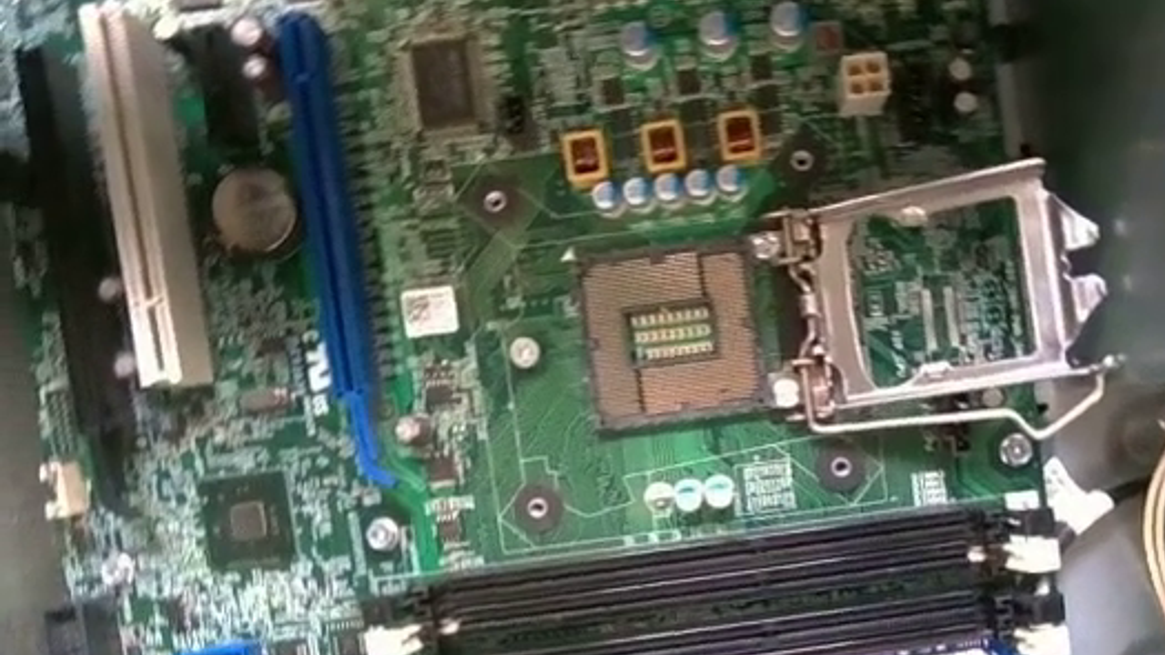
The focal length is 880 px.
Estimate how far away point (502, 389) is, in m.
0.215
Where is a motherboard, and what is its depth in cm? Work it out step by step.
Position in the image: (549, 311)
Opposite edges: (38, 395), (1037, 395)
Size in the image = 1037 - 38 = 999 px
True size ~ 24.7 cm
Distance from the camera = focal length * true size / size in the image = 880 * 24.7 / 999 = 21.8 cm
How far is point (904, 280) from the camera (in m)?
0.214
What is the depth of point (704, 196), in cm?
21.0
